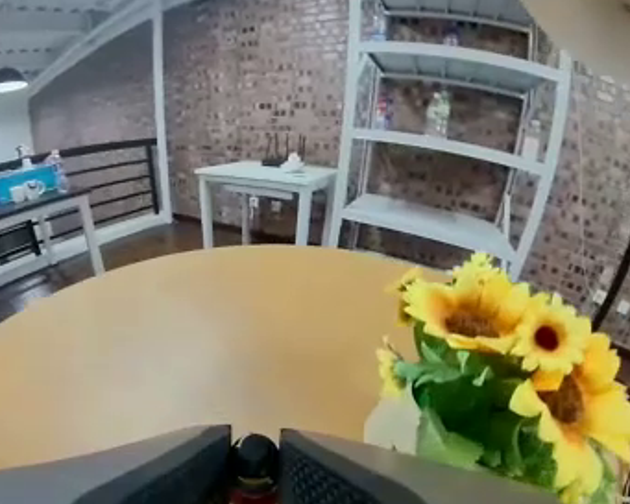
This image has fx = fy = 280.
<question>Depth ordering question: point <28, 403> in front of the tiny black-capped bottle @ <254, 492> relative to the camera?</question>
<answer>No</answer>
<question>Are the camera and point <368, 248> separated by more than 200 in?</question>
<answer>No</answer>
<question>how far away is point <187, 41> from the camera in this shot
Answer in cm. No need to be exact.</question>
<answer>229 cm</answer>
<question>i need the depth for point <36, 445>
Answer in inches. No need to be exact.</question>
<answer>5 in</answer>
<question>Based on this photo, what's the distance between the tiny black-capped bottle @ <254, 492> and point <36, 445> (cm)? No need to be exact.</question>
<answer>24 cm</answer>
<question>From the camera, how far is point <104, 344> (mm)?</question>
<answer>274 mm</answer>
